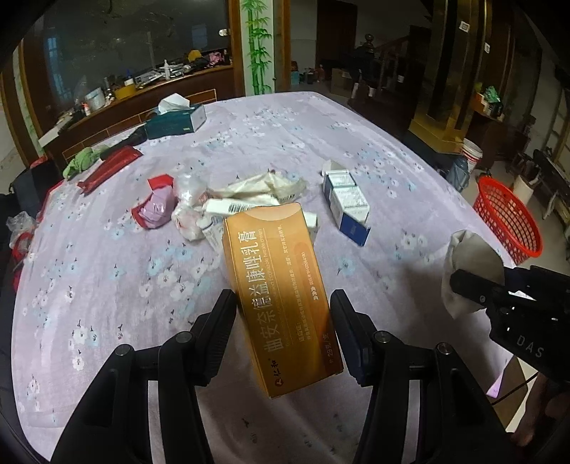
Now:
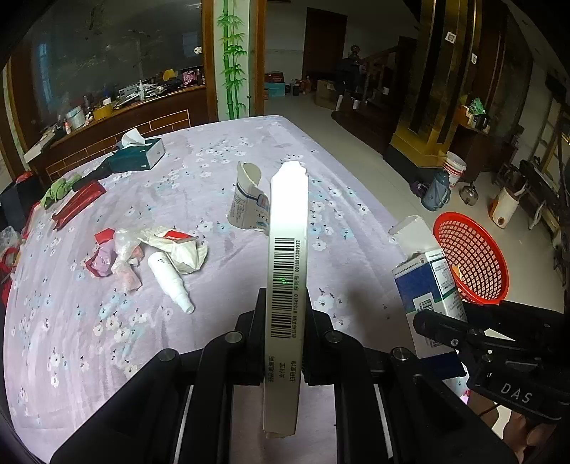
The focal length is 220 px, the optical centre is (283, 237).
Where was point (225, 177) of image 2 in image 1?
[281, 136]
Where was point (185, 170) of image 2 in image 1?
[235, 131]
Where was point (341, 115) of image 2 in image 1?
[358, 103]
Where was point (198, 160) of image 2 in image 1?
[246, 124]
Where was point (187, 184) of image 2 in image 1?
[241, 142]
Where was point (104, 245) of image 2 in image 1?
[158, 191]
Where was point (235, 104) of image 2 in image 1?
[261, 86]
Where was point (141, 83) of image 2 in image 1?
[167, 63]
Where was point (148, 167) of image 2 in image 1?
[191, 130]
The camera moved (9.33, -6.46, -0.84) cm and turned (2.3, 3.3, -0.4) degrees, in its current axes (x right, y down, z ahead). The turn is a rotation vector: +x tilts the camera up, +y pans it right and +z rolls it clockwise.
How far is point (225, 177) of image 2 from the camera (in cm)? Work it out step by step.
Same point in image 1: (281, 136)
Lens distortion: too large to triangulate
Estimated depth ≈ 43.2 cm
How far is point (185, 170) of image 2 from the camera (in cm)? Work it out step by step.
Same point in image 1: (235, 131)
Lens distortion: too large to triangulate
Estimated depth ≈ 45.4 cm
